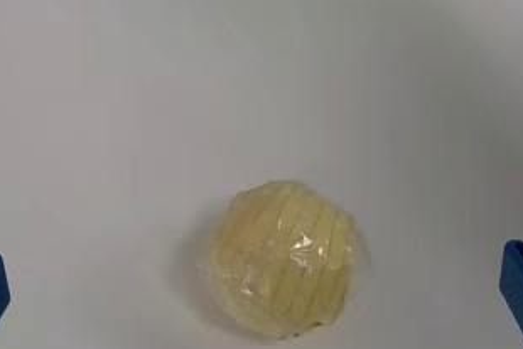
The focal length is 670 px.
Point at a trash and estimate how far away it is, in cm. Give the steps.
Location: (287, 257)
Endpoints: (234, 322), (330, 202)
Span in pixels = √((330 - 234)² + (322 - 202)²) = 154 px
Physical span ≈ 6.7 cm
Depth = focal length · physical span / span in pixels = 670 · 6.7 / 154 = 29.1 cm
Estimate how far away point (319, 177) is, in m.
0.38
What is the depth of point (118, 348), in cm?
28.9
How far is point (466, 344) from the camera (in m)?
0.34
